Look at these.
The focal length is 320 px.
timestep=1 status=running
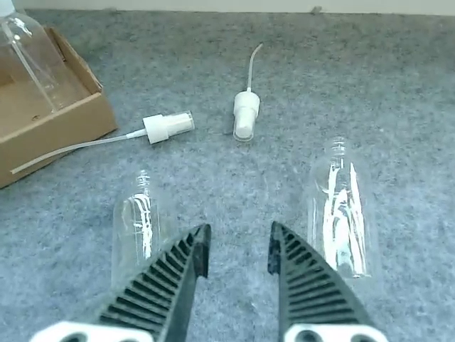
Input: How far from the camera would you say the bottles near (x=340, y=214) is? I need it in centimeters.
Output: 22.8 centimetres
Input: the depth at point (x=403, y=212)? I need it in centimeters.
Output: 22.6 centimetres
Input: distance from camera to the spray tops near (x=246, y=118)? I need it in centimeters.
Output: 26.9 centimetres
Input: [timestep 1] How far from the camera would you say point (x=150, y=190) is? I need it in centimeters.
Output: 25.2 centimetres
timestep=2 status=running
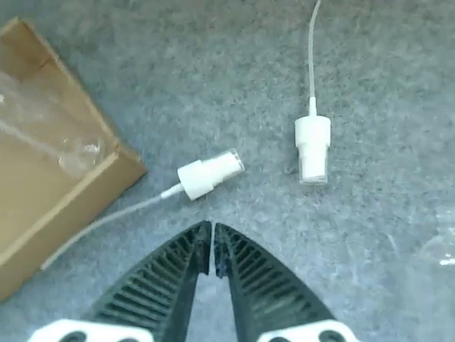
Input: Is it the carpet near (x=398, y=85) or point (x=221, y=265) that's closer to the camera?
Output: point (x=221, y=265)
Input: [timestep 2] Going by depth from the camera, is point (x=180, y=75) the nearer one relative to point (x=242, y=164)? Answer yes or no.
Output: no
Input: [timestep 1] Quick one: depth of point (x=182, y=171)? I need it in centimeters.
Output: 26.0 centimetres
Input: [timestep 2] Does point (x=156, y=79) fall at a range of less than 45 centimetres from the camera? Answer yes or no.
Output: yes
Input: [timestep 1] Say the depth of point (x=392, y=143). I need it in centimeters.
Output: 26.3 centimetres
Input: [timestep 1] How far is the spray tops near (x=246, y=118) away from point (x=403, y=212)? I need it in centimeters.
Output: 13.8 centimetres
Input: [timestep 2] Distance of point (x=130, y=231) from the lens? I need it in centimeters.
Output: 22.4 centimetres
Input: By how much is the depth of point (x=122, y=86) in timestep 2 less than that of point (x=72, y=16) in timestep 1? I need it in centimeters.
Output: 17.2 centimetres
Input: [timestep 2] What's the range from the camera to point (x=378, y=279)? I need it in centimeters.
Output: 18.7 centimetres
